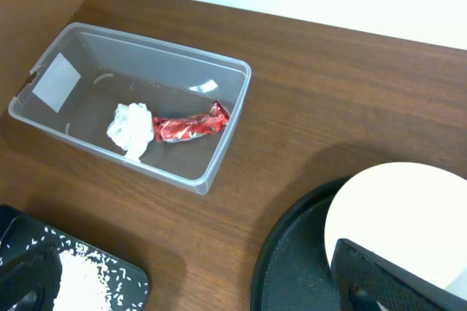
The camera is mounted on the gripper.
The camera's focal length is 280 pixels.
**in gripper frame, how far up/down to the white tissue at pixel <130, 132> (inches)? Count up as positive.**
-3.4

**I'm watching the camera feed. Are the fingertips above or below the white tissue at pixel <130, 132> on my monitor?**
Below.

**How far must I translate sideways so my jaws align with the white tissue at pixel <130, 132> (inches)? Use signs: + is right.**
-4.2

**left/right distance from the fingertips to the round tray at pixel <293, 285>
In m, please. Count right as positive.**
0.120

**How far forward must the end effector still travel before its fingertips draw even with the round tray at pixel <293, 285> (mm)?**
175

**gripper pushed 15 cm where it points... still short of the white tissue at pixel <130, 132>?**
Yep.

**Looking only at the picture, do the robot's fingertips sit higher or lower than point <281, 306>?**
Higher.

